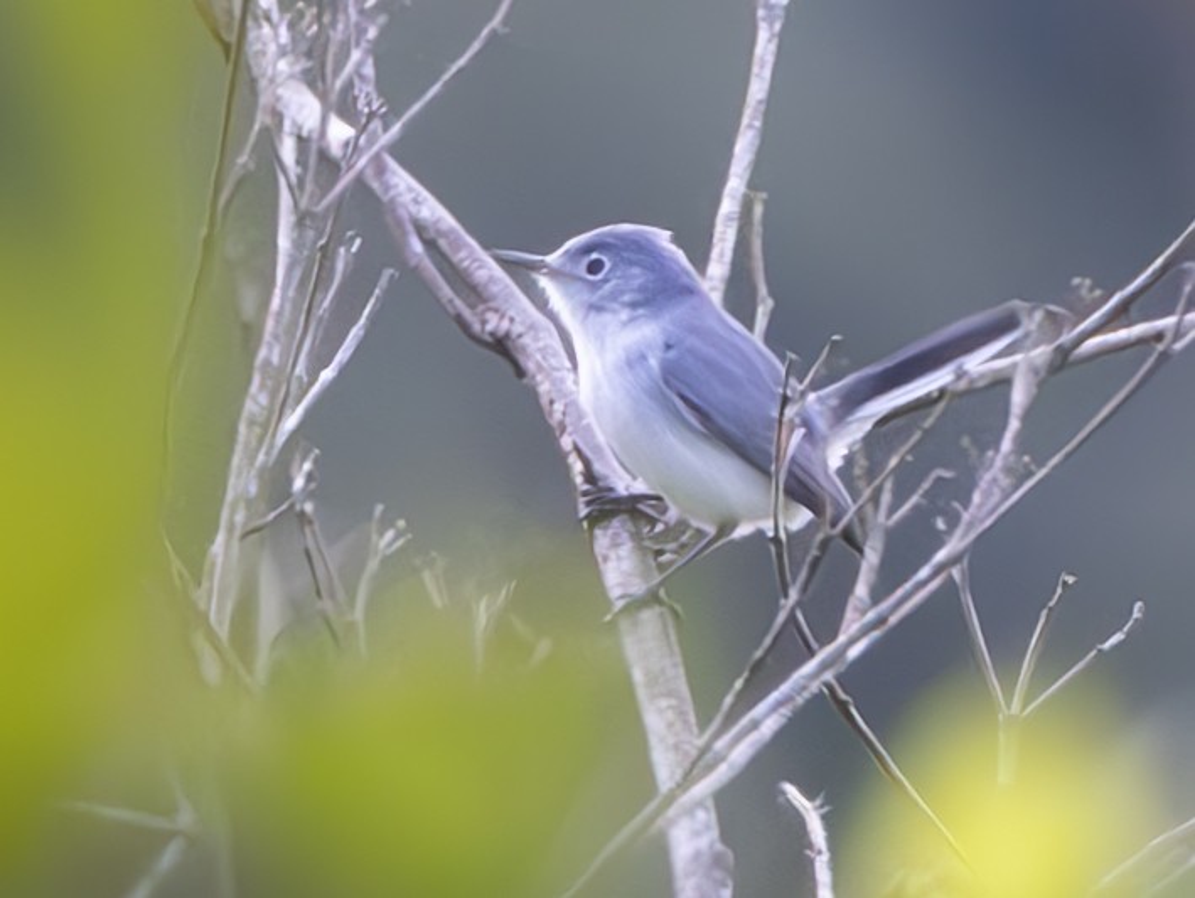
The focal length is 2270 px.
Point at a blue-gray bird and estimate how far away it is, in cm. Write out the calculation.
Pixel: (722, 386)
Endpoints: (494, 255), (863, 432)
Size in pixels = √((863 − 494)² + (432 − 255)²) = 409 px
Real size ≈ 7.0 cm
Distance = focal length × real size ÷ size in pixels = 2270 × 7.0 ÷ 409 = 38.9 cm
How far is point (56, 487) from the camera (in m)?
0.15
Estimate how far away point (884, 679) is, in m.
0.31
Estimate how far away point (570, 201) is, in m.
0.36
